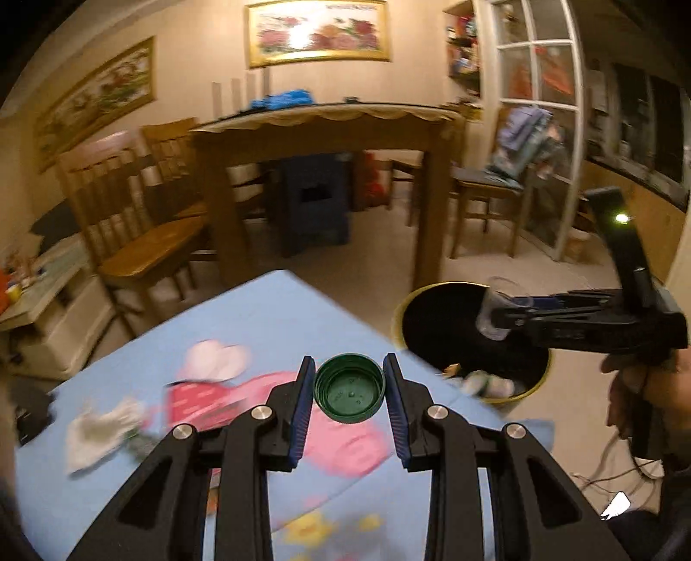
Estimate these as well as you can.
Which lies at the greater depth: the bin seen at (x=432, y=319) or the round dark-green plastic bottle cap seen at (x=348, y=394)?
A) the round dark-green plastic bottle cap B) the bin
B)

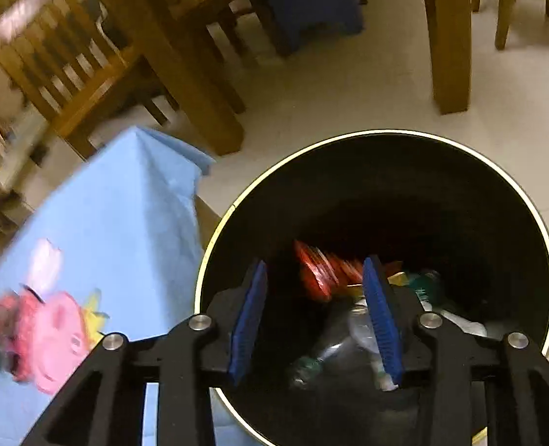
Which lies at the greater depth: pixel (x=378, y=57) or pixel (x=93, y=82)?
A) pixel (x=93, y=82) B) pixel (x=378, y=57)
B)

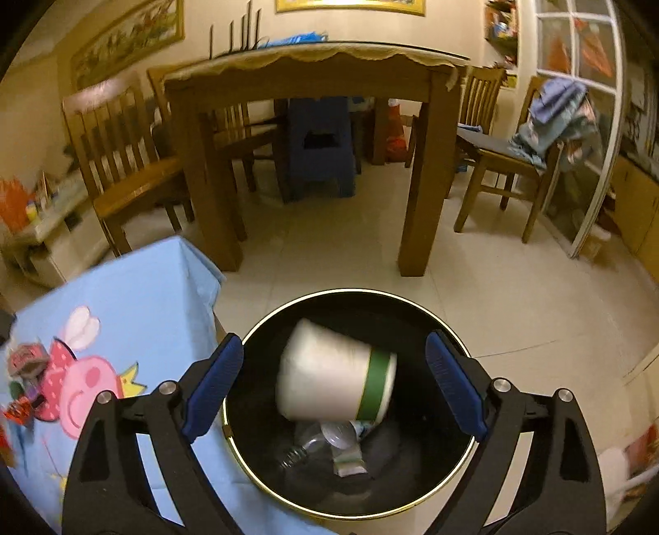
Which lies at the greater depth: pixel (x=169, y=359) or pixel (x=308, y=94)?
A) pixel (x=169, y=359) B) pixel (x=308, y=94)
B)

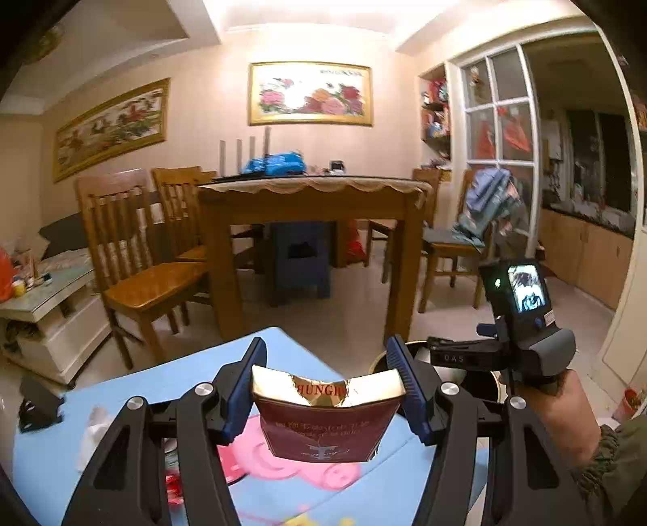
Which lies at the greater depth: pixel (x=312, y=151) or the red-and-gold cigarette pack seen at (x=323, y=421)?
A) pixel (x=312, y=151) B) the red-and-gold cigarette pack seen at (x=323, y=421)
A)

